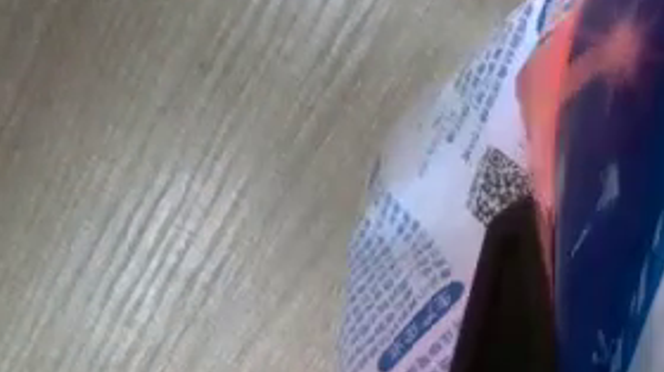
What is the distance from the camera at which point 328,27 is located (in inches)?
7.76

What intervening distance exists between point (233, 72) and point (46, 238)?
7.0cm

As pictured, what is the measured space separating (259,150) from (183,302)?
0.048 meters

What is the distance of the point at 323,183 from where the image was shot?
0.205 m

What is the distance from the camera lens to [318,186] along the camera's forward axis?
0.206m

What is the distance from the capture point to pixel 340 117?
201 millimetres

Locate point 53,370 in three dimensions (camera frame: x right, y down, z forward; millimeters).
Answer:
(-77, 53, 235)

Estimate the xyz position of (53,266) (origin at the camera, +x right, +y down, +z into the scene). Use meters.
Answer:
(-0.074, 0.023, 0.228)

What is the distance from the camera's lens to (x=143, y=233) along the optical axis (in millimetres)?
220

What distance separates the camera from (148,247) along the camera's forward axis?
8.67 inches

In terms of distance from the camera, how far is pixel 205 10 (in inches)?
8.03

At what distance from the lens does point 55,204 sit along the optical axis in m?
0.224

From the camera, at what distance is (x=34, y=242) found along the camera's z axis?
22.7 cm

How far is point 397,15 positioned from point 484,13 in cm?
2.1

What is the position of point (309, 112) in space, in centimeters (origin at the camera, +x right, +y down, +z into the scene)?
(-0.5, -1.8, 20.3)
